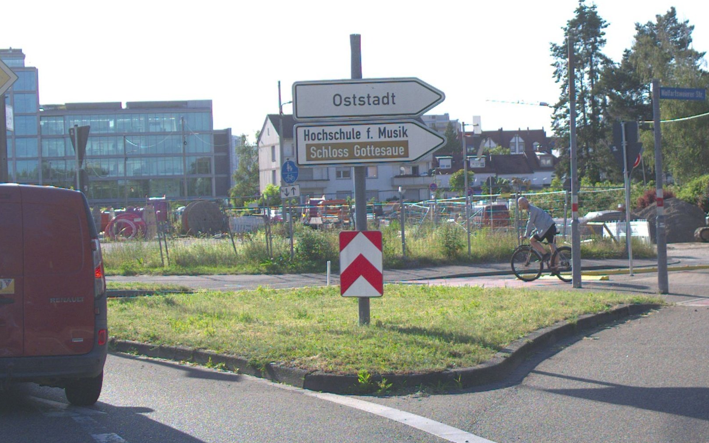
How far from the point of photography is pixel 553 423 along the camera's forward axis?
418 inches

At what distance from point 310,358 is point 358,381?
1257 mm

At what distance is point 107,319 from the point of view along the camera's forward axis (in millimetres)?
11313

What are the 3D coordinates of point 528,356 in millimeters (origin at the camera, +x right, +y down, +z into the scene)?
(1687, 1306, 14651)

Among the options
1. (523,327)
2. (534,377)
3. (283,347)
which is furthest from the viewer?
(523,327)

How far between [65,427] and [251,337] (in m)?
5.86

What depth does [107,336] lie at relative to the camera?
1127cm

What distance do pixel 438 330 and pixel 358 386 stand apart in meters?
3.02

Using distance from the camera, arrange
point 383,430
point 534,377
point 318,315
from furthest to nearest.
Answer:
1. point 318,315
2. point 534,377
3. point 383,430

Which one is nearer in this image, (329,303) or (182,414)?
(182,414)

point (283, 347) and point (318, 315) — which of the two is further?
point (318, 315)

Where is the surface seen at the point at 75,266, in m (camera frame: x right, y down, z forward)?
(-2.05, 0.33, 11.17)

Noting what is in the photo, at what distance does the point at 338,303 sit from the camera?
21.2 metres

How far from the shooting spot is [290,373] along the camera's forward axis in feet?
45.8

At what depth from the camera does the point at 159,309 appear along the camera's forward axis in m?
20.5

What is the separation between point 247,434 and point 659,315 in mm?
11056

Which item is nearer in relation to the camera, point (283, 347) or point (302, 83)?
point (283, 347)

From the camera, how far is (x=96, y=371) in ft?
36.7

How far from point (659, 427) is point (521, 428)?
94cm

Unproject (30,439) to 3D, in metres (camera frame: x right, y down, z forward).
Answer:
(-2.14, 1.43, 9.99)

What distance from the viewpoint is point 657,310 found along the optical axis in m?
20.7

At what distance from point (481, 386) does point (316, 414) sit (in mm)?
2155

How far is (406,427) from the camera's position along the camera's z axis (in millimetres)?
10355
